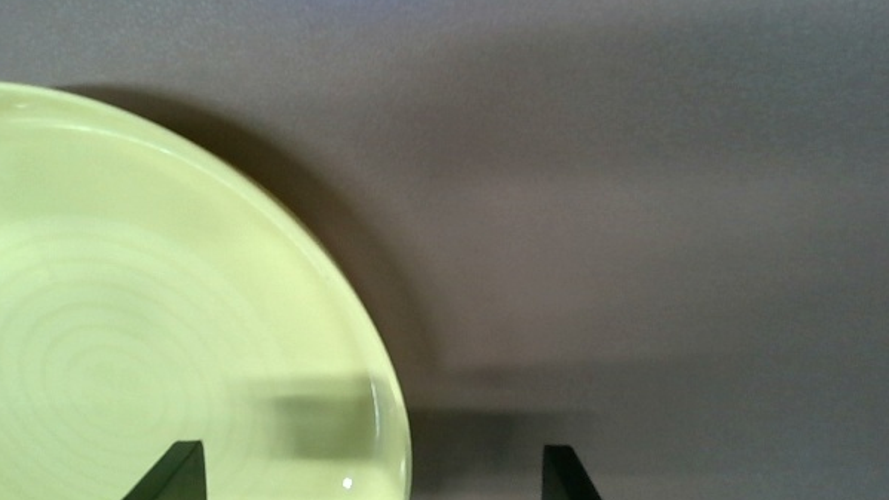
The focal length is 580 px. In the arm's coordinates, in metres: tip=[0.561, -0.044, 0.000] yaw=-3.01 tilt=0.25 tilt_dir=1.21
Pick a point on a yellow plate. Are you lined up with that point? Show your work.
Yellow plate: pixel (135, 303)
Where the gripper would land: (380, 459)
Error right in the picture ≈ -0.068 m
Error up in the picture ≈ 0.045 m
Picture right, in the arm's axes = (cos(yaw), sin(yaw)) = (cos(-3.01), sin(-3.01)) = (-0.991, -0.131)
Picture up, in the arm's axes = (-sin(yaw), cos(yaw)) = (0.131, -0.991)
Move = error right × picture right + error up × picture up = -0.068 × (-0.991, -0.131) + 0.045 × (0.131, -0.991) = (0.073, -0.036) m
Target = tip + move = (0.561, -0.044) + (0.073, -0.036) = (0.634, -0.080) m
Length of the move = √(0.073² + (-0.036)²) = 0.081 m
Lined up (within 0.02 m)? 0.081 ≥ 0.02, so no
